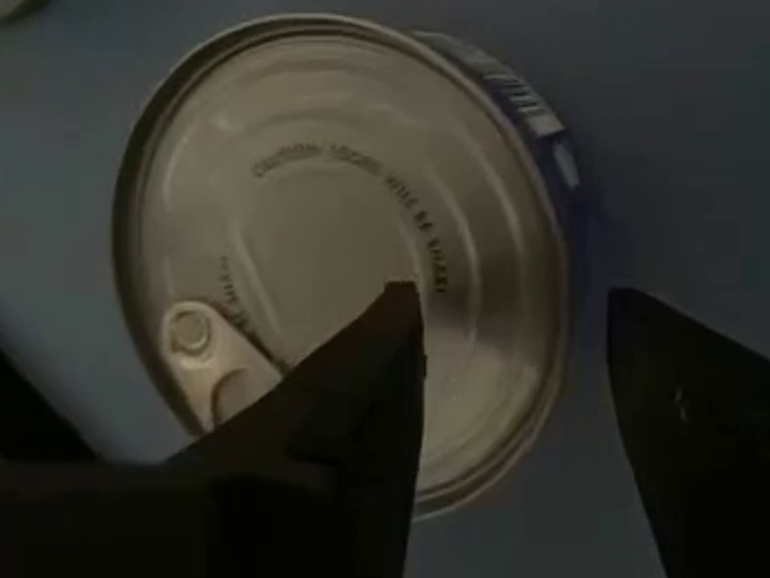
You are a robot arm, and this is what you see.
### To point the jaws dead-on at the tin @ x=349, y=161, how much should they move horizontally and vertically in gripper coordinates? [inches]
Left by 1.1 in / up by 0.8 in

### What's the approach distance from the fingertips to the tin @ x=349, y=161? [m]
0.015 m

